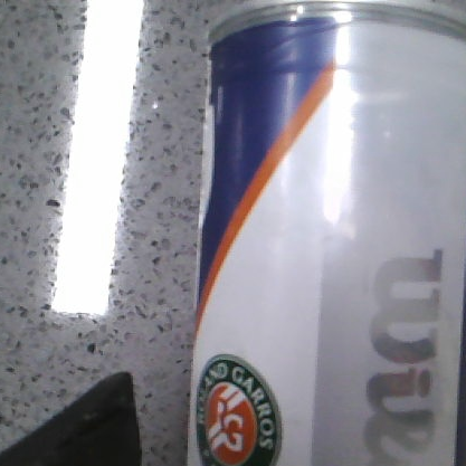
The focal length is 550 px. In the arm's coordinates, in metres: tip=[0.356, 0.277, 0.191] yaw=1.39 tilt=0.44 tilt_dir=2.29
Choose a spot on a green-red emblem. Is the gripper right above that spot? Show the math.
Green-red emblem: at (238, 425)
Where the gripper would land: (325, 406)
Error right in the image ≈ -0.020 m
Error up in the image ≈ 0.002 m
Image right, in the arm's axes = (cos(yaw), sin(yaw)) = (cos(1.39), sin(1.39)) = (0.180, 0.984)
Image up, in the arm's axes = (-sin(yaw), cos(yaw)) = (-0.984, 0.180)
Move = error right × image right + error up × image up = -0.020 × (0.180, 0.984) + 0.002 × (-0.984, 0.180) = (-0.006, -0.019) m
Target = tip + move = (0.356, 0.277) + (-0.006, -0.019) = (0.350, 0.258) m
Length of the move = √((-0.006)² + (-0.019)²) = 0.01992 m
Lined up (within 0.02 m)? 0.01992 < 0.02, so yes
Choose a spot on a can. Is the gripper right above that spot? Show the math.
Can: at (336, 222)
Where the gripper would land: (325, 406)
Error right in the image ≈ -0.003 m
Error up in the image ≈ 0.038 m
Image right, in the arm's axes = (cos(yaw), sin(yaw)) = (cos(1.39), sin(1.39)) = (0.180, 0.984)
Image up, in the arm's axes = (-sin(yaw), cos(yaw)) = (-0.984, 0.180)
Move = error right × image right + error up × image up = -0.003 × (0.180, 0.984) + 0.038 × (-0.984, 0.180) = (-0.038, 0.004) m
Target = tip + move = (0.356, 0.277) + (-0.038, 0.004) = (0.318, 0.281) m
Length of the move = √((-0.038)² + 0.004²) = 0.038 m
Lined up (within 0.02 m)? 0.038 ≥ 0.02, so no
